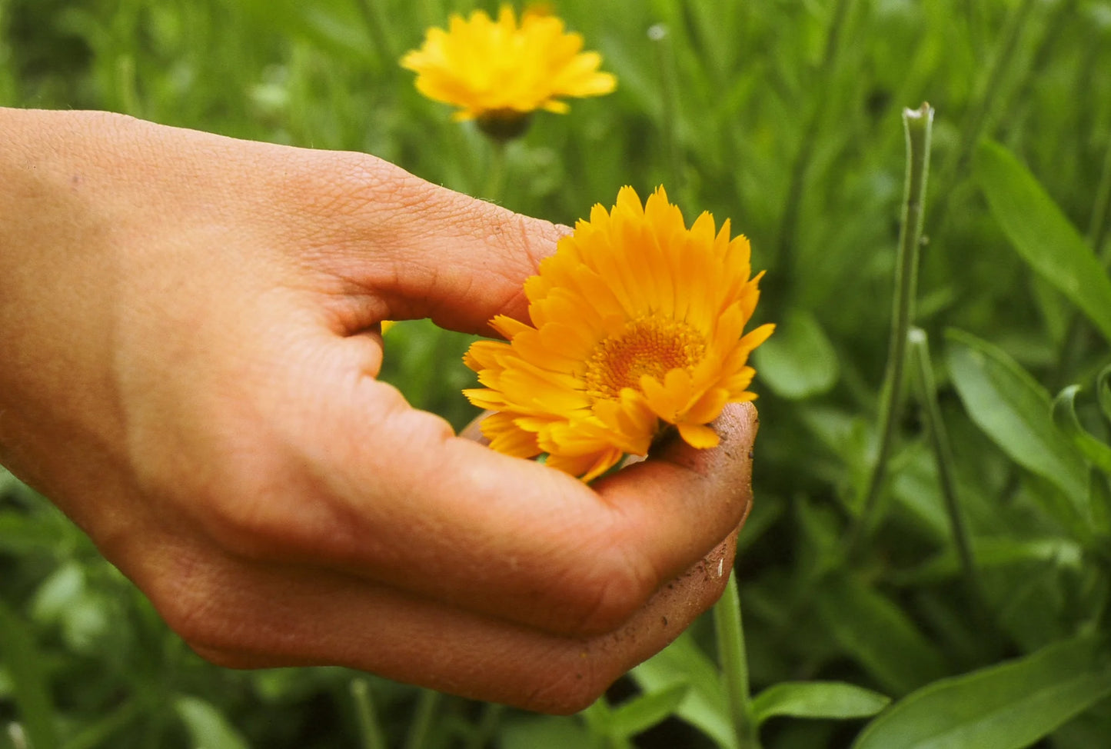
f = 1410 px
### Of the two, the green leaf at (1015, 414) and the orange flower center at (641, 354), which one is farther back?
The green leaf.

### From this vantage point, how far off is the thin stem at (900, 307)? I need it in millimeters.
296 millimeters.

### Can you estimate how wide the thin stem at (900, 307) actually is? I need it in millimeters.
4 millimeters.

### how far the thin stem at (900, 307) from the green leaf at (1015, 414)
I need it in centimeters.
6.2 centimeters.

